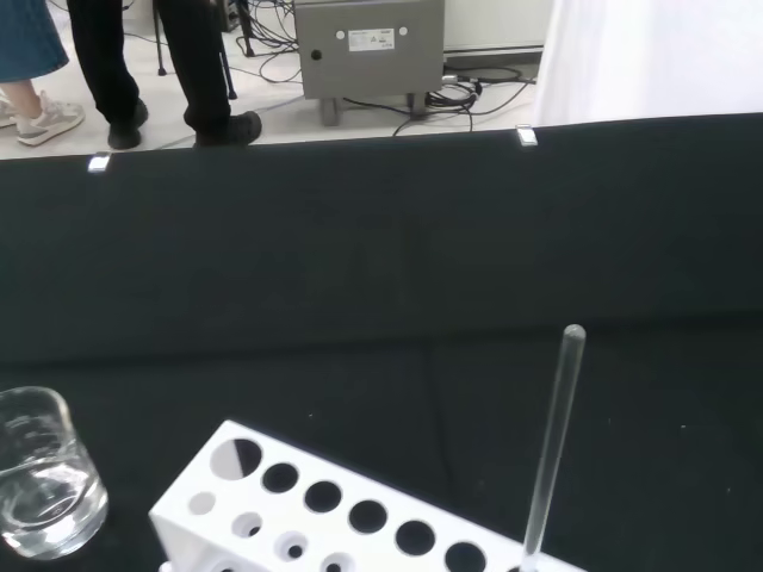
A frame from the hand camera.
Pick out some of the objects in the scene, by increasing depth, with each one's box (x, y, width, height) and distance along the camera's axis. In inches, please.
white test tube rack: [150, 421, 432, 151]; 16.1 in
glass beaker: [0, 387, 108, 173]; 17.9 in
gray metal box: [294, 0, 151, 99]; 90.5 in
black shoe: [196, 111, 66, 36]; 92.1 in
black shoe: [107, 99, 42, 51]; 93.8 in
white shoe: [0, 100, 17, 28]; 95.6 in
white shoe: [17, 92, 68, 55]; 96.5 in
black cable: [426, 82, 57, 29]; 103.6 in

